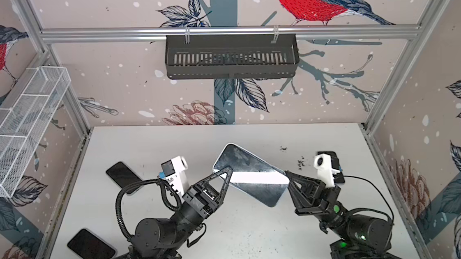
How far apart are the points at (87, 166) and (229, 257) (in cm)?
63.6
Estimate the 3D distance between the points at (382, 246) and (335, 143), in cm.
69.0
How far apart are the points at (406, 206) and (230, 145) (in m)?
0.817
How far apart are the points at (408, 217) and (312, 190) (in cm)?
62.8
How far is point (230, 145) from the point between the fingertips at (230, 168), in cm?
4.8
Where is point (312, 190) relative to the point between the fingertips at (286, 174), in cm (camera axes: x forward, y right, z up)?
0.1, 5.5, -3.3
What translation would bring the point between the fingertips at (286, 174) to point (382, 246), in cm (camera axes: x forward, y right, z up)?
-6.0, 17.0, -13.3
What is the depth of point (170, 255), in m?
0.610
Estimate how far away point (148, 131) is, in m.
1.275
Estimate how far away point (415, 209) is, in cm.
100.4
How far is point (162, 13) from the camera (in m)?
0.951
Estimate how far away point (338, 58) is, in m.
1.062
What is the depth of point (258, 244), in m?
0.918
